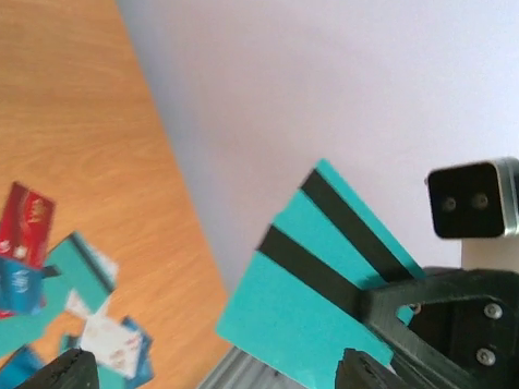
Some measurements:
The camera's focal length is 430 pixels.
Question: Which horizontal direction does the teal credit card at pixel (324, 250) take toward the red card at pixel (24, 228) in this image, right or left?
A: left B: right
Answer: A

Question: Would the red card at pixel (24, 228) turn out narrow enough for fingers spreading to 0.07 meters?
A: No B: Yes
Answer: B

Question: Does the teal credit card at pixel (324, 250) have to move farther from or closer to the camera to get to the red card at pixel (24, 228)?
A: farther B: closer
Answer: A

